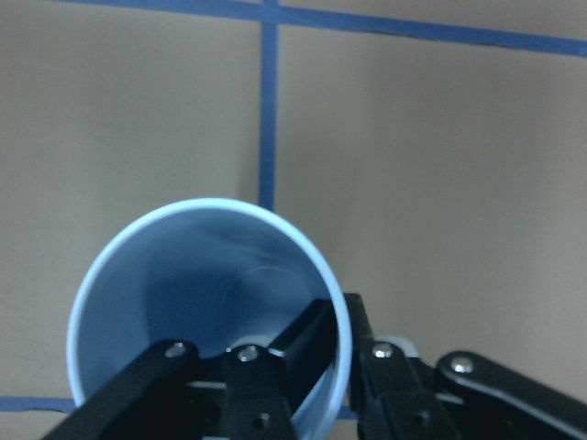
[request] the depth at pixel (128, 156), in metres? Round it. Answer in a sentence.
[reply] In this image, the depth of pixel (128, 156) is roughly 0.25 metres.
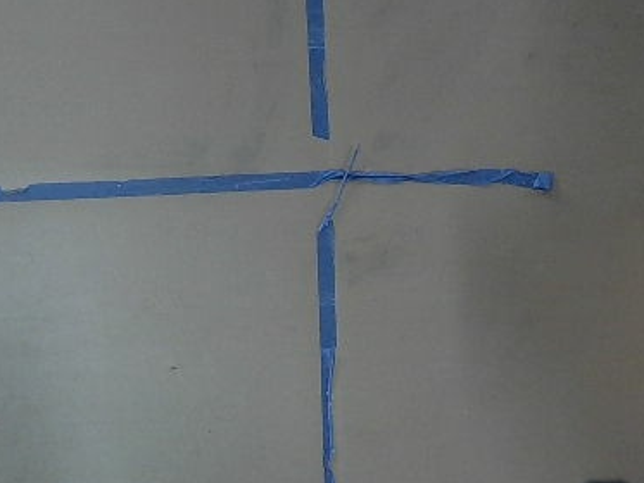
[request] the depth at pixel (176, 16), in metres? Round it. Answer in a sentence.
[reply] In this image, the depth of pixel (176, 16) is roughly 0.46 metres.
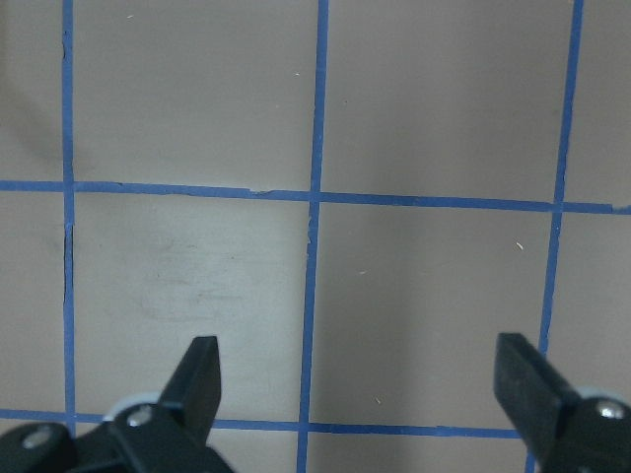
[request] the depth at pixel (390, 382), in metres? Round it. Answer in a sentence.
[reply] In this image, the depth of pixel (390, 382) is roughly 0.46 metres.
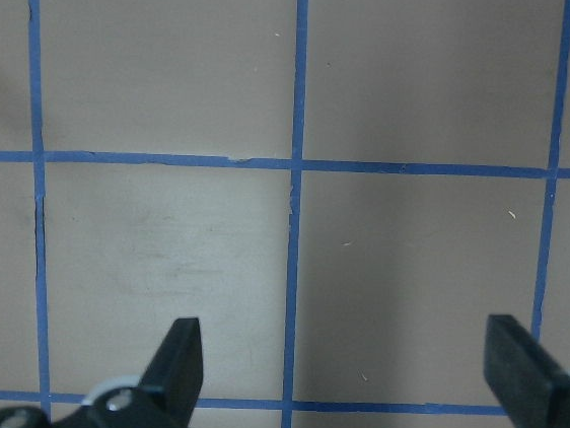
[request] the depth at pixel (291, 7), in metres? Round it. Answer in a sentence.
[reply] In this image, the depth of pixel (291, 7) is roughly 0.44 metres.
